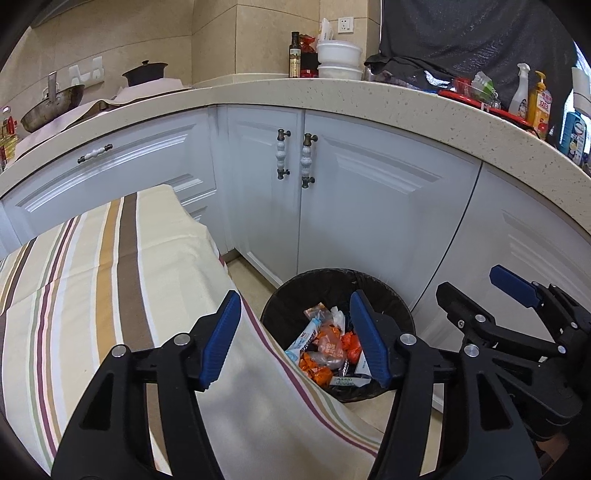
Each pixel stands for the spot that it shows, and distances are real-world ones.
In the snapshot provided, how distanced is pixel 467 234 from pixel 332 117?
0.298 meters

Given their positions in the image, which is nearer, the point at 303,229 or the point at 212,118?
the point at 303,229

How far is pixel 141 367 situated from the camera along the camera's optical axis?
6.1 cm

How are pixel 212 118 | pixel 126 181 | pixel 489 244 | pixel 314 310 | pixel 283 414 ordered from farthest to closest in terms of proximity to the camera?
1. pixel 212 118
2. pixel 126 181
3. pixel 314 310
4. pixel 489 244
5. pixel 283 414

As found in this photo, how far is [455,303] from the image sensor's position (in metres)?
0.111

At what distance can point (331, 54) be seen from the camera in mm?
621

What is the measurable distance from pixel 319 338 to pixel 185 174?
2.097 feet

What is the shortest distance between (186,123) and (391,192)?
61.8 centimetres

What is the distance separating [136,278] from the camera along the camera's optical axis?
0.190 metres

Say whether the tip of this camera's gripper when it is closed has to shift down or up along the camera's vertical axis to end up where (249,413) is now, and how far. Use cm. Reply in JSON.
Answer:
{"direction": "down", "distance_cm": 7.5}

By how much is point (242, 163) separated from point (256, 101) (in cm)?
22.0

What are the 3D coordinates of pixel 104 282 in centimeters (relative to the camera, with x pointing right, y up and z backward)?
(-21.0, -4.8, -18.0)

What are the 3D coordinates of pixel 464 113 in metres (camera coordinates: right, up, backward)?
(0.200, 0.148, -0.184)

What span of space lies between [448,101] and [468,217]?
0.166 m

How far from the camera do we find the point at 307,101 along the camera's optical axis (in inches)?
14.01

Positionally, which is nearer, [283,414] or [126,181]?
[283,414]

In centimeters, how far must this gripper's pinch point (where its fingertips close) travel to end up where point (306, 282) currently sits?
32.1

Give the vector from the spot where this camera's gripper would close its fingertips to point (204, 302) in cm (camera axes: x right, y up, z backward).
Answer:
(-7.8, -2.0, -4.7)

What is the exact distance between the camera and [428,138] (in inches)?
10.17

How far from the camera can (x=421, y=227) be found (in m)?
0.332

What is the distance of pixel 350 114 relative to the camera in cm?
30.8

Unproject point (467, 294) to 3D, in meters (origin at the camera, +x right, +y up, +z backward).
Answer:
(0.291, -0.095, -0.298)

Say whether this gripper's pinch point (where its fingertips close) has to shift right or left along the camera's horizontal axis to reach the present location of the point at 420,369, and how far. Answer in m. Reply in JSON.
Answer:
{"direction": "right", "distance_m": 0.041}

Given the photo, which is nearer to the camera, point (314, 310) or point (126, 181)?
point (314, 310)

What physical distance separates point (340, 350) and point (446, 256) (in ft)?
0.814

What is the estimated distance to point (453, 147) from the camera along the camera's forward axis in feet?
0.769

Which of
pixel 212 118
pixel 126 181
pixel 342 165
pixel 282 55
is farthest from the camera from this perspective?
pixel 282 55
